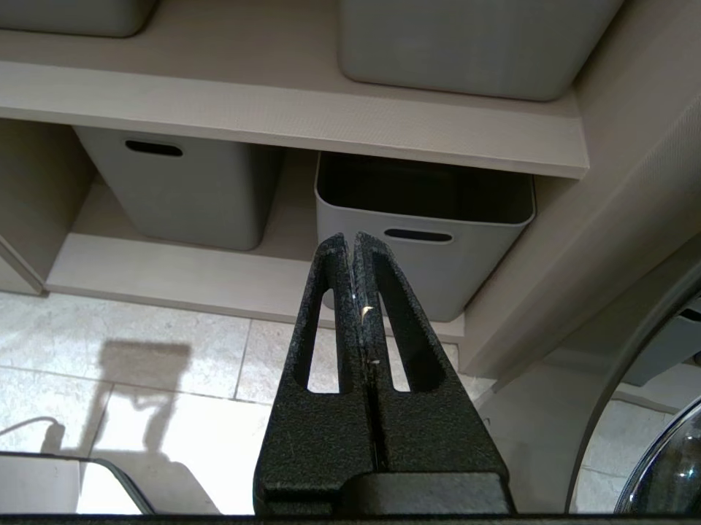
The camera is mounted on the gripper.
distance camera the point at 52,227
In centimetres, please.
77.6 cm
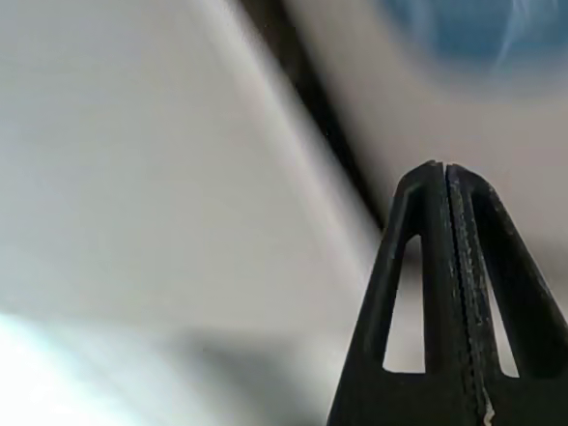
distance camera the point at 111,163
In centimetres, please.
36.7 cm
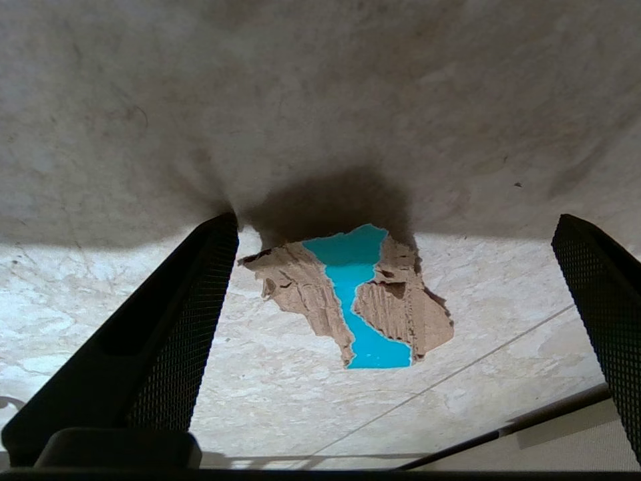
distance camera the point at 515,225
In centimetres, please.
14.0 cm
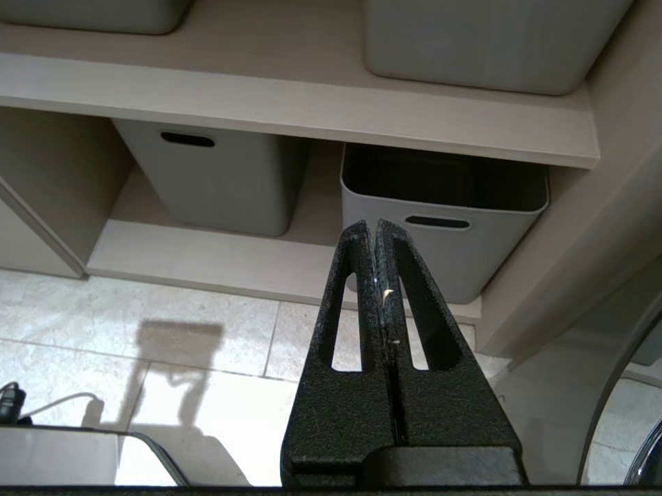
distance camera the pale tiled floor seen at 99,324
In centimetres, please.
80.8 cm
